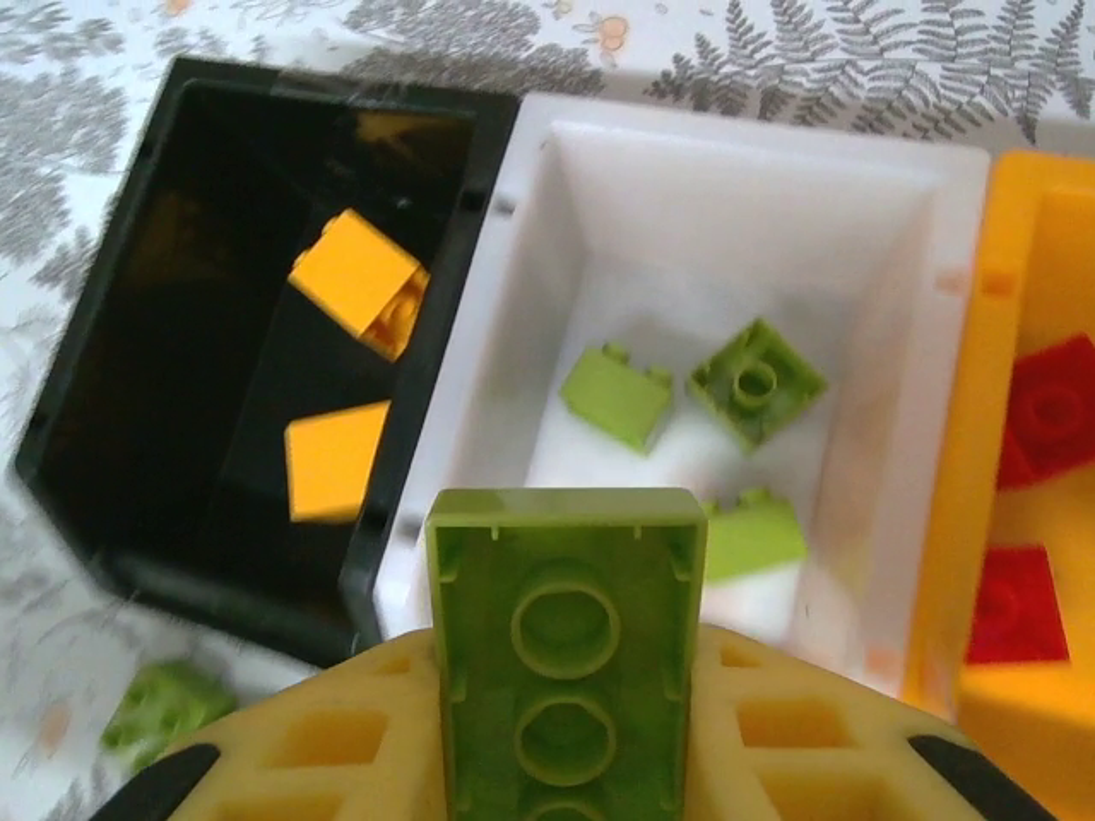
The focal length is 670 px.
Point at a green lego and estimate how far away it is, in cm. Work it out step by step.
Location: (565, 589)
Edge pixels: (437, 655), (692, 655)
Span in the image = 692 - 437 = 255 px
Physical span ≈ 2.9 cm
Depth = focal length · physical span / span in the image = 670 · 2.9 / 255 = 7.6 cm
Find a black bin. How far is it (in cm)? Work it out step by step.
Location: (192, 351)
Edge pixels: (180, 614), (320, 78)
Span in the image = √((320 - 180)² + (614 - 78)²) = 554 px
Physical span ≈ 17.8 cm
Depth = focal length · physical span / span in the image = 670 · 17.8 / 554 = 21.5 cm
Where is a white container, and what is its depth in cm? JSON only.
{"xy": [647, 230], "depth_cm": 22.1}
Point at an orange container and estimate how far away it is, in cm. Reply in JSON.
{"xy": [1029, 714], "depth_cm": 19.7}
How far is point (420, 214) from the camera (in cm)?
25.9
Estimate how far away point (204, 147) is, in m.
0.22
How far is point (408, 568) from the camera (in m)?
0.16
